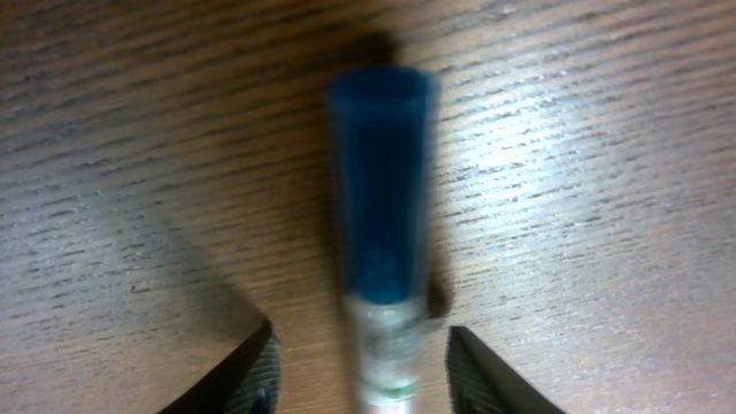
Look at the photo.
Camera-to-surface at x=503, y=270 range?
~0.087 m
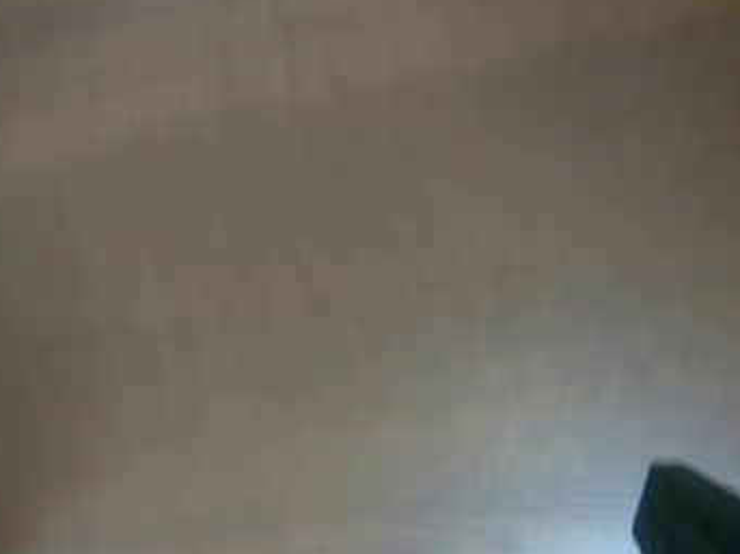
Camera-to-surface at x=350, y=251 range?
~0.402 m
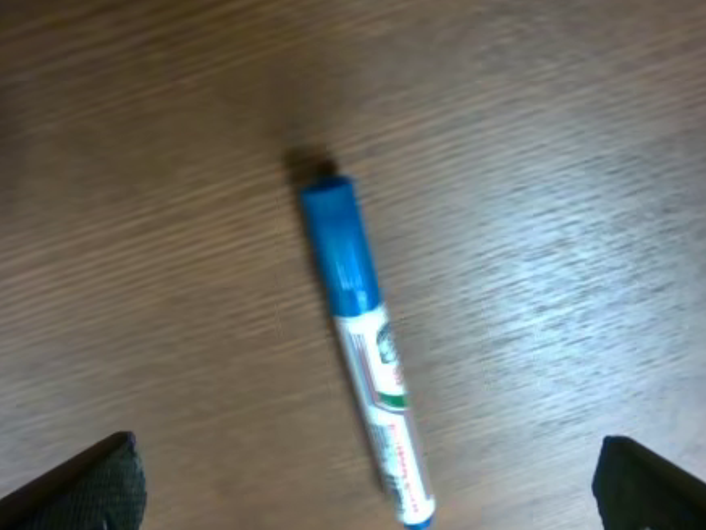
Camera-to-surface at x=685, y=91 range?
~0.147 m
